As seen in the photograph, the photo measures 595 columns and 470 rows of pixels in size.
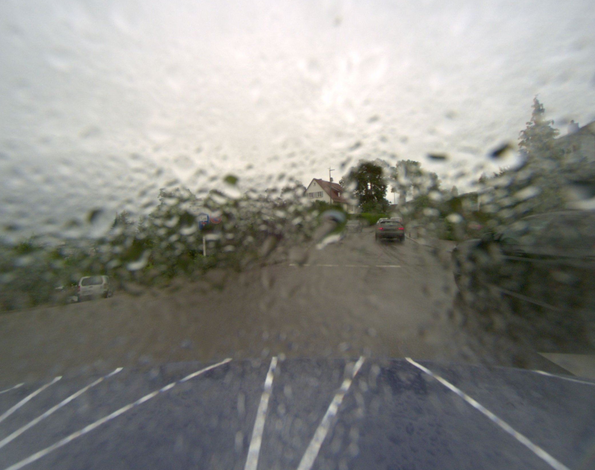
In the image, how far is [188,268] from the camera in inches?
377

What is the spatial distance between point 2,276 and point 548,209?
87.8 feet

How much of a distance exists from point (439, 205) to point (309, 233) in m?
19.9

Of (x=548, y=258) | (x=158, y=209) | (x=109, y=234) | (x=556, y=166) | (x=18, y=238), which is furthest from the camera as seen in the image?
(x=158, y=209)

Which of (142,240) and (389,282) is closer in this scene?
(389,282)

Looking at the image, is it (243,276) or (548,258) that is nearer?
(548,258)

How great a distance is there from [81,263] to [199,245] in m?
23.4

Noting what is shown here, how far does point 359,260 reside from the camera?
11.5 meters

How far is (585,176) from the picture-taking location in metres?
17.8

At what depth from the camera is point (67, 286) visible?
2352cm

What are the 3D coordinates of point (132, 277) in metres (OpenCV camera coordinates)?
(-37.25, 9.57, 55.40)

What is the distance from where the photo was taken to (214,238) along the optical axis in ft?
32.7

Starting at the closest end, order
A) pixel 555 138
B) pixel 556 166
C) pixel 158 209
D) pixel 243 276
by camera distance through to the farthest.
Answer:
pixel 243 276
pixel 556 166
pixel 555 138
pixel 158 209

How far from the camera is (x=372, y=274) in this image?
8457 millimetres

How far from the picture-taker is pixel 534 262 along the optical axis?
3794 millimetres

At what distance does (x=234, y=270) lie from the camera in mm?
9006

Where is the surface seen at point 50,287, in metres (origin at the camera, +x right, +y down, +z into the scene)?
(-19.27, 4.07, 18.70)

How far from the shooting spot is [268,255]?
12.6 meters

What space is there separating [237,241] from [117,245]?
203 ft

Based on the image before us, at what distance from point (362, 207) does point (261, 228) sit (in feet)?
231

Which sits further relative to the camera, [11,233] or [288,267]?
[11,233]

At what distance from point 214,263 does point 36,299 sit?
49.2ft

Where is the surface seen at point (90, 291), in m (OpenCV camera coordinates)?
(-14.60, 3.96, 17.12)
